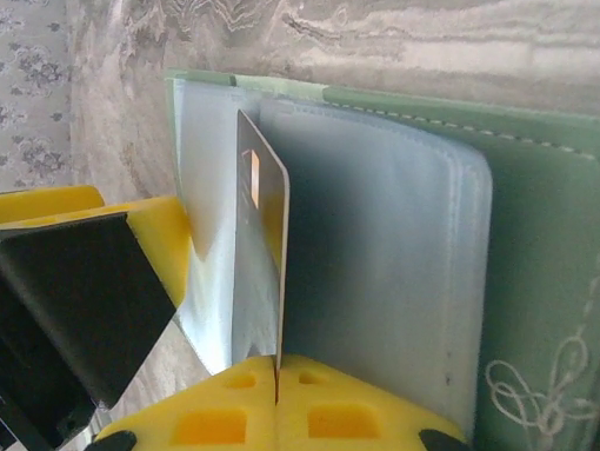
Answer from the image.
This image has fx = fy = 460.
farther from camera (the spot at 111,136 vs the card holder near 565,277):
spot at 111,136
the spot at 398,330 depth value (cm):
8.0
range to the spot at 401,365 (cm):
8.0
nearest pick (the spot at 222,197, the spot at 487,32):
spot at 487,32
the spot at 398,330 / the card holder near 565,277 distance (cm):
2.9
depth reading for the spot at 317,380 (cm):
8.2
